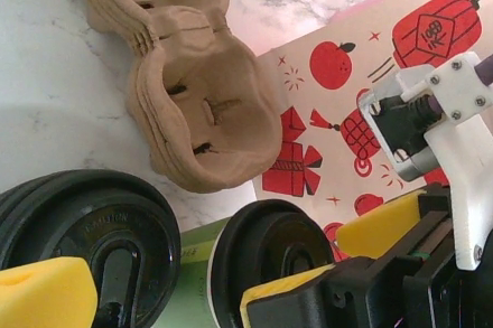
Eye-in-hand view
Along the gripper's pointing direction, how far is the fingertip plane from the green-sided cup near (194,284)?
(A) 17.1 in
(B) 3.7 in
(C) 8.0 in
B
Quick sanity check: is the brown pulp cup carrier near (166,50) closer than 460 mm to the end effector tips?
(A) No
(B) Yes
B
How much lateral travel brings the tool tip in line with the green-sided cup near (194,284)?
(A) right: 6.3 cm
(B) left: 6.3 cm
B
